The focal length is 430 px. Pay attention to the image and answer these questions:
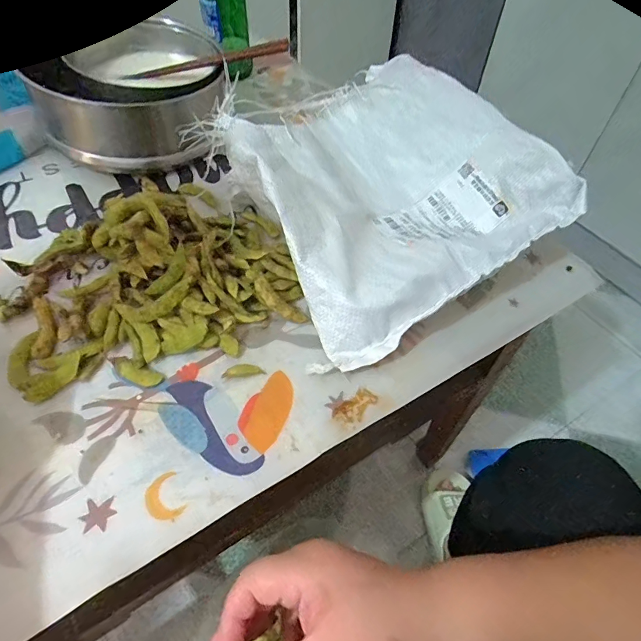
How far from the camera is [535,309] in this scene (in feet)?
1.432

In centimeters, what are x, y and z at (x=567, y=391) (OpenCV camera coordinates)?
(56.6, 16.3, 99.4)

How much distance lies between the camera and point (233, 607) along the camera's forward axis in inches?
9.26

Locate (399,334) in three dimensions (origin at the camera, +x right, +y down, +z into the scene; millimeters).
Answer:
(64, 12, 353)

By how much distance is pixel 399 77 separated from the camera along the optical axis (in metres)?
0.502

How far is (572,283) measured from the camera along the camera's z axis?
44.9cm

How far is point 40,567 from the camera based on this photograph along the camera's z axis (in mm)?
263

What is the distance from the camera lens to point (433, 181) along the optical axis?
46.1 cm

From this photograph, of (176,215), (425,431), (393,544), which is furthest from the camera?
(425,431)

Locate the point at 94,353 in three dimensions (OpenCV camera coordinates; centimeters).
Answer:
(-18.2, 2.7, 35.0)

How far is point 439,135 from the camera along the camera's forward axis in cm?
46.5

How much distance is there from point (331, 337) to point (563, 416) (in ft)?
2.510

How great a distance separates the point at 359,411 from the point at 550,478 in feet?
0.706

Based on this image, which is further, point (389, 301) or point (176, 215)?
point (176, 215)

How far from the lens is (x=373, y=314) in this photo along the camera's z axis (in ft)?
1.137

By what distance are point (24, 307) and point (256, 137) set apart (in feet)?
0.844

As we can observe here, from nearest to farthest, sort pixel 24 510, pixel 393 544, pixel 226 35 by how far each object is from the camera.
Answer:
pixel 24 510 < pixel 226 35 < pixel 393 544

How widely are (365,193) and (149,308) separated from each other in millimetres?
248

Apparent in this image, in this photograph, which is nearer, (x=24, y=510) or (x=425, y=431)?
(x=24, y=510)

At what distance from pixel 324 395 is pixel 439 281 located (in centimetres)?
13.6

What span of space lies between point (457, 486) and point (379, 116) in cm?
63.7

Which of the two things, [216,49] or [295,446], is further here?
[216,49]

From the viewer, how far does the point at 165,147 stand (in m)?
0.525
